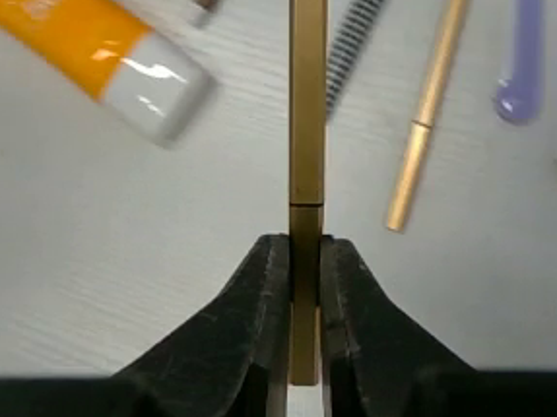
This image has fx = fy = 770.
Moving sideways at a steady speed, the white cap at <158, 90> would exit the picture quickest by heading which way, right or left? Left
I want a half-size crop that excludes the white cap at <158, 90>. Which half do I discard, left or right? Left
